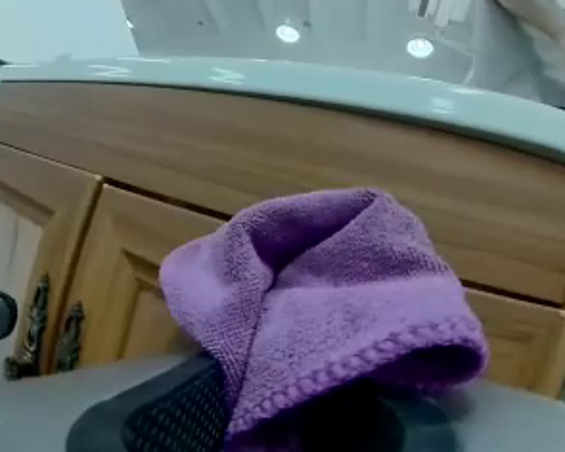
Operator: Which is farther away in this picture, the point at column 249, row 334 or the point at column 94, row 230?
Robot: The point at column 94, row 230
Operator: Depth of the point at column 117, row 320 minus depth of the point at column 45, row 385 in mm?
Robot: 102 millimeters
Operator: Tell me the distance from the viewpoint to the point at column 368, row 100. Answer in mm.
Robot: 140 millimeters
